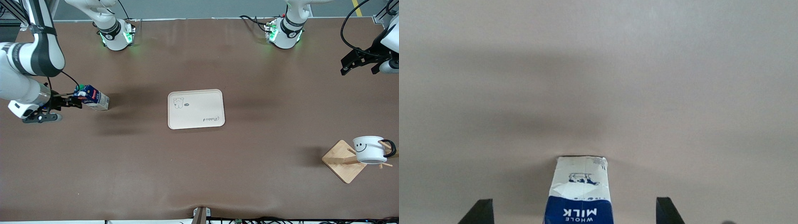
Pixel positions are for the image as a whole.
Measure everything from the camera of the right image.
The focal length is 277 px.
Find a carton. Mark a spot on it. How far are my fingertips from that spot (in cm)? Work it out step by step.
Where the fingertips would meet: at (574, 202), depth ≈ 16.4 cm
Carton: at (578, 215), depth ≈ 25.3 cm
Ahead = object depth - fingertip depth = 25.3 - 16.4 = 8.9 cm
Right of the fingertips ≈ -0.2 cm
Down from the fingertips ≈ 4.5 cm
Straight-line distance = √(ahead² + right² + down²) = √(8.9² + (-0.2)² + 4.5²) = 10.0 cm
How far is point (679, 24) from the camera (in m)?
0.37
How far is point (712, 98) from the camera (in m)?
0.39
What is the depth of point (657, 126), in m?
0.40
